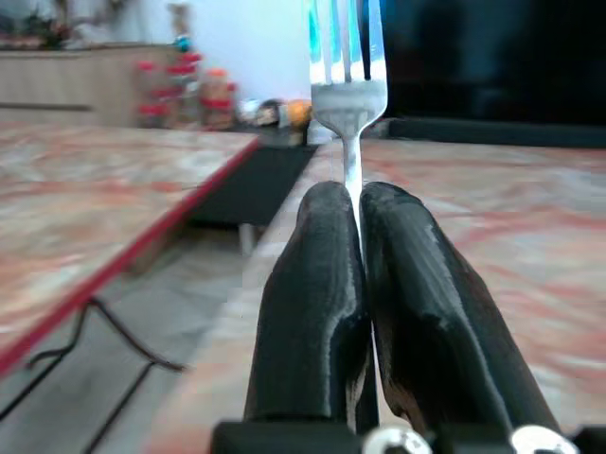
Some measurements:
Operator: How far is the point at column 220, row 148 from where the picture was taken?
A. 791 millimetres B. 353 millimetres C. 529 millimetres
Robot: A. 791 millimetres
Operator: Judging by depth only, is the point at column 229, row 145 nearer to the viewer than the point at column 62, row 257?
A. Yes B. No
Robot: B. No
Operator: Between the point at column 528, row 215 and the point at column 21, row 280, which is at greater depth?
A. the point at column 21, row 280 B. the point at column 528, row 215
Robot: B. the point at column 528, row 215
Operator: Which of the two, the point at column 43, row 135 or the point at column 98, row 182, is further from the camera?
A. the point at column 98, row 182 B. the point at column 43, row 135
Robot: B. the point at column 43, row 135
